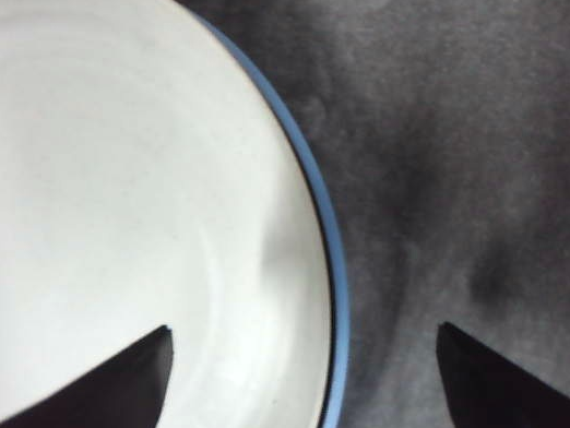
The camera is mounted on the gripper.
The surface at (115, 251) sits 17.7 centimetres from the camera.
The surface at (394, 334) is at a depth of 14.6 centimetres.
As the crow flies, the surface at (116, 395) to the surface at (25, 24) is 13.9 centimetres.
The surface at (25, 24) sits 17.3 centimetres from the camera.
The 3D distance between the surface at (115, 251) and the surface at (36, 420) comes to 10.1 centimetres.
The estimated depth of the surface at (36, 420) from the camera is 8.0 centimetres.
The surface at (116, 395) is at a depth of 9.3 centimetres.
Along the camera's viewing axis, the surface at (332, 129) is 15.3 centimetres out.
